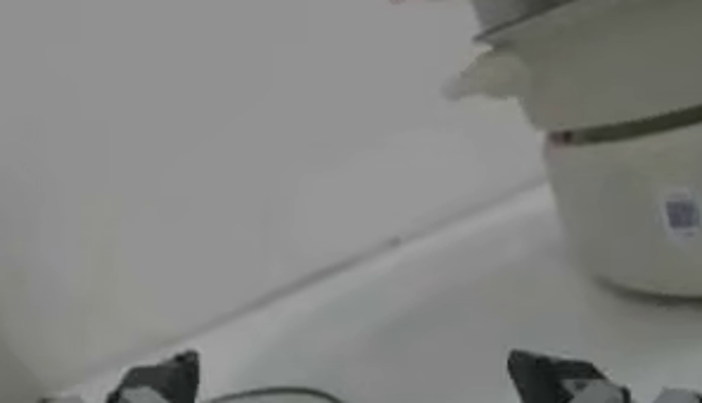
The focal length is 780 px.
Who's farther from the camera here, pixel (3,290) or pixel (700,292)?
pixel (3,290)
What's the distance to pixel (551,48) from the camera position?
roughly 363 mm
How far from pixel (257,197) is pixel (700,292)?
roughly 466 mm
